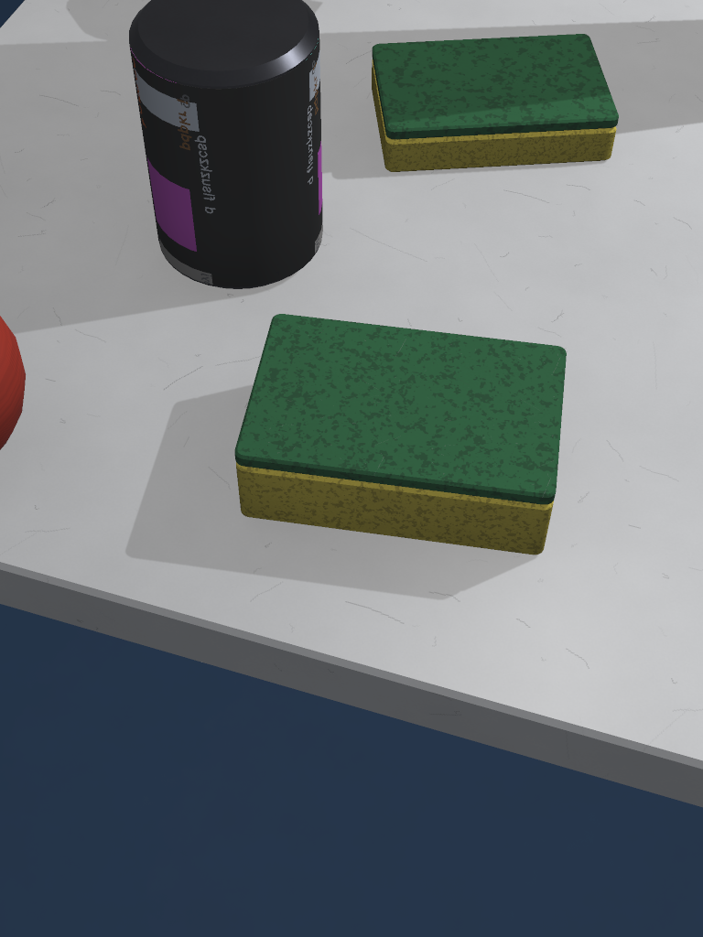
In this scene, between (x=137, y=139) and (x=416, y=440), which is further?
(x=137, y=139)

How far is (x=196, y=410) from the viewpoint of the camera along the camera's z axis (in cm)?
51.4

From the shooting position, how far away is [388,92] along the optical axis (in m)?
0.607

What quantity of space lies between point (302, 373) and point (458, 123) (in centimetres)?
18.4

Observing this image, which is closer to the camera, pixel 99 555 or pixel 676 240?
pixel 99 555

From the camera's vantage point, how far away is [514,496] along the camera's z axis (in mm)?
443

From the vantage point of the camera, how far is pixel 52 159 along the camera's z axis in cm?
61.5

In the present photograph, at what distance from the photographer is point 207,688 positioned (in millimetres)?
1459

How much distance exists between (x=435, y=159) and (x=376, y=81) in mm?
55

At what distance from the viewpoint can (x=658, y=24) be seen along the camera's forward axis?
0.690 meters

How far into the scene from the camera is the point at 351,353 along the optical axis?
48.2 centimetres

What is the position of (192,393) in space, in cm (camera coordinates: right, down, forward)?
(-6.5, -3.0, 52.0)

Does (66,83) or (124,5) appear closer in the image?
(66,83)

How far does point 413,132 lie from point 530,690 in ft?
0.921

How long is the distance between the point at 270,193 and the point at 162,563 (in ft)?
0.521

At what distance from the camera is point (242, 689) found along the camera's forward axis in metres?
1.459

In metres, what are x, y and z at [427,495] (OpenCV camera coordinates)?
(0.027, 0.010, 0.451)
